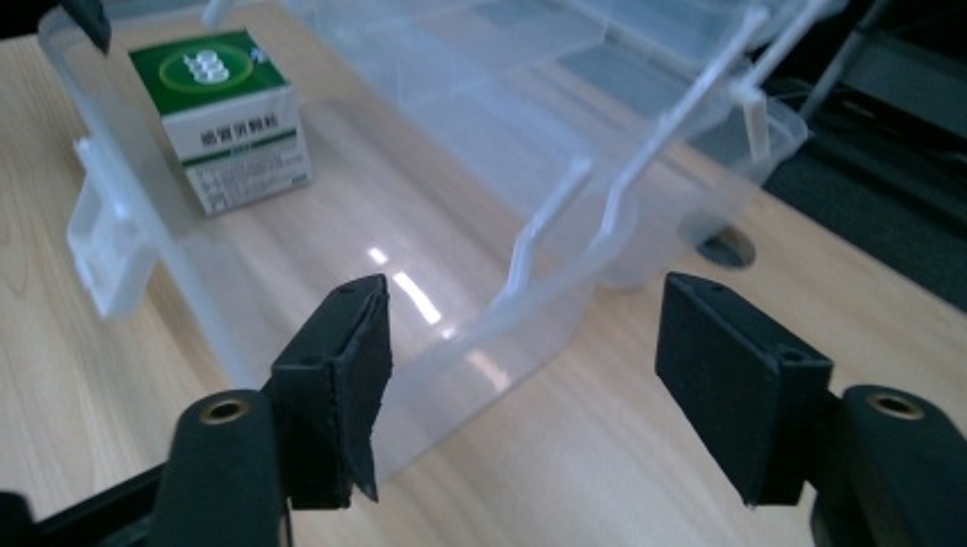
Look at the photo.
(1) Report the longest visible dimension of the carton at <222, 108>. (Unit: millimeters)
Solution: ~113mm.
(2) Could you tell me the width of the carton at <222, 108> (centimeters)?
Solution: ~7.6cm.
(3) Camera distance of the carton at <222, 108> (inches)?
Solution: ~11.3in.
